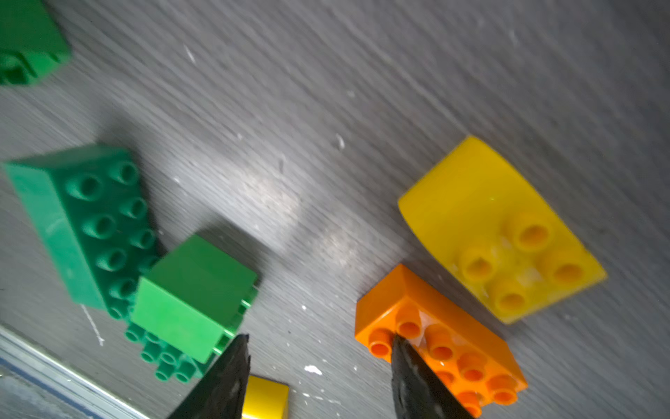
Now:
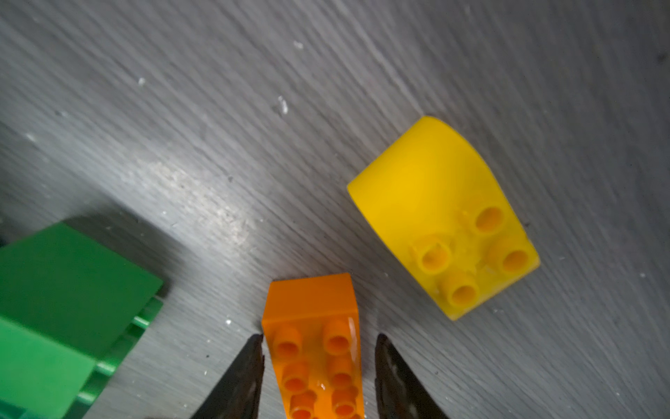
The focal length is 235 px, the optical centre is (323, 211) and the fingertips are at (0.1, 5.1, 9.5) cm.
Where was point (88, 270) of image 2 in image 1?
[212, 266]
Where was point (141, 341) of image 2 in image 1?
[245, 317]
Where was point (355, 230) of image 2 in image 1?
[407, 238]
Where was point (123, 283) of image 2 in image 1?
[233, 276]
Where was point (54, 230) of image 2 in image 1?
[191, 239]
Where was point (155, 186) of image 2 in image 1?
[250, 207]
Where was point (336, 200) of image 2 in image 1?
[389, 213]
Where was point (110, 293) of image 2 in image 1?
[226, 283]
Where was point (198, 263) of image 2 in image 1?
[281, 262]
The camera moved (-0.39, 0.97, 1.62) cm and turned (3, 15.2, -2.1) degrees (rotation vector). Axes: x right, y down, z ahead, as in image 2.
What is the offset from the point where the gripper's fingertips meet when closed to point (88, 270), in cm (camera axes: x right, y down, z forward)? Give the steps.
Match in image 1: (212, 266)
Lens distortion: small, but non-square pixels can throw off triangulation
Depth ≈ 7.6 cm
Right of the camera = (x − centre x) × depth ÷ focal length = (88 − 323) × 7.6 ÷ 235 = -7.6 cm
Down from the camera = (y − centre y) × depth ÷ focal length = (270 − 211) × 7.6 ÷ 235 = 1.9 cm
Offset = (right, down, depth) − fingertips = (-7.6, 1.9, 7.6) − (0.1, 5.1, 9.5) = (-7.7, -3.2, -1.9) cm
If I closed now, would that point be between the fingertips? no
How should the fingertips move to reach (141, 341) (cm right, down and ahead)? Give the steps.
Match in image 1: (245, 317)
Lens distortion: small, but non-square pixels can throw off triangulation
Depth ≈ 10.0 cm
Right of the camera ≈ -7.7 cm
Down from the camera ≈ 5.2 cm
Offset = (right, down, depth) − fingertips = (-7.7, 5.2, 10.0) − (0.1, 5.1, 9.5) = (-7.8, 0.1, 0.5) cm
If I closed now, would that point be between the fingertips? no
